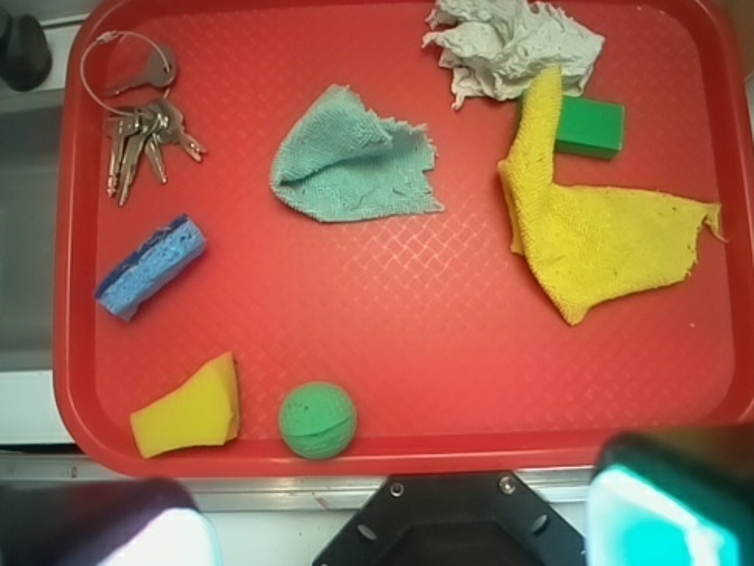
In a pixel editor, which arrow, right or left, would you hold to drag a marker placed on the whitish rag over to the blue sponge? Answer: left
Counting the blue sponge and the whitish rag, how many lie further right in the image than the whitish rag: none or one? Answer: none
